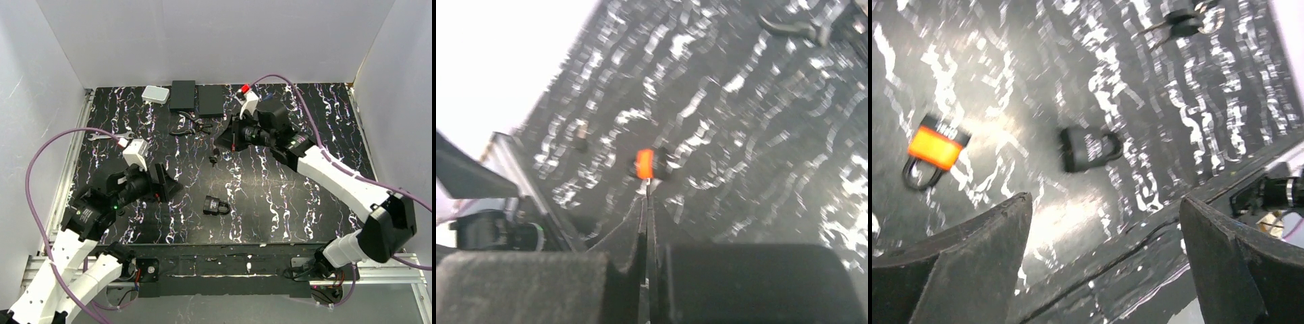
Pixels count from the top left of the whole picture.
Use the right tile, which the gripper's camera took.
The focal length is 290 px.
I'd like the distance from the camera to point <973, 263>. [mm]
around 90 mm
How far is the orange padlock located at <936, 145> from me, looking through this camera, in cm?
around 29.5 cm
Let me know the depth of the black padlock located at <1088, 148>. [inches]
around 14.3 in
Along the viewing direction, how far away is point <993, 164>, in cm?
around 33.9 cm
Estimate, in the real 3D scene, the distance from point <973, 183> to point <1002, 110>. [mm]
around 91 mm
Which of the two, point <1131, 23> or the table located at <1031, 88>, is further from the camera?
point <1131, 23>
